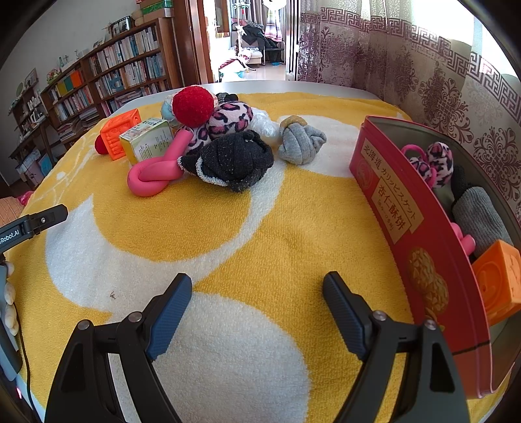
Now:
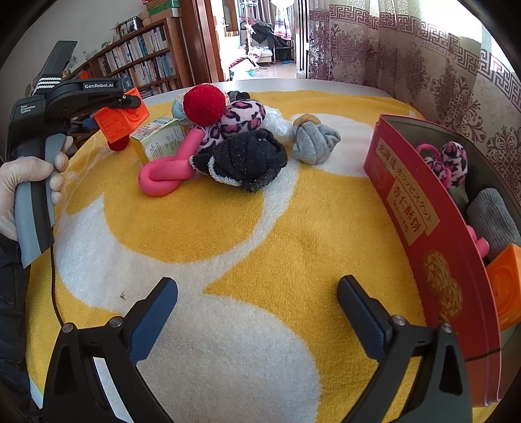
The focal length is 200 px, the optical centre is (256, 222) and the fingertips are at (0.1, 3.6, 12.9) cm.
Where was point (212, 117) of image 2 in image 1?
[200, 118]
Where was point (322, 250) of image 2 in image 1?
[307, 248]
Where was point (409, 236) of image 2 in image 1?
[394, 234]
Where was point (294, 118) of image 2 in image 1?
[281, 119]
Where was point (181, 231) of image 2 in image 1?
[169, 230]
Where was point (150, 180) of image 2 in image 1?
[139, 180]
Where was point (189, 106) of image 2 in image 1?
[178, 108]
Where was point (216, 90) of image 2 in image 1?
[205, 92]
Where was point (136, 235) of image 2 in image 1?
[124, 234]
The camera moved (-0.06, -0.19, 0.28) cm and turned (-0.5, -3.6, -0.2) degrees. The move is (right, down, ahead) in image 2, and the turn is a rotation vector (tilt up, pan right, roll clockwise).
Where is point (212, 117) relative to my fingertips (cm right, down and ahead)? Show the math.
In image 1: (200, 118)
Lens distortion: too large to triangulate
Depth: about 15.8 cm
Right of the camera: about -4.0 cm
Down from the camera: about -9.4 cm
Offset = (right, down, depth) - fingertips = (-4.0, -9.4, 15.8) - (0.1, 3.6, 12.9) = (-4.1, -13.0, 2.9) cm
Between the fingers? no
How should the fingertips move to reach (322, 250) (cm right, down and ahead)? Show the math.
In image 1: (307, 248)
Lens distortion: small
Without the rotation = (307, 248) rotated by (0.5, 3.6, 0.2) degrees = (320, 247)
Disparity in y = 247 - 250 = -3 px, too small to triangulate
Depth: about 12.8 cm
Right of the camera: about 4.4 cm
Down from the camera: about 1.9 cm
Offset = (right, down, depth) - fingertips = (4.4, 1.9, 12.8) - (0.1, 3.6, 12.9) = (4.3, -1.7, -0.1) cm
Between the fingers? maybe
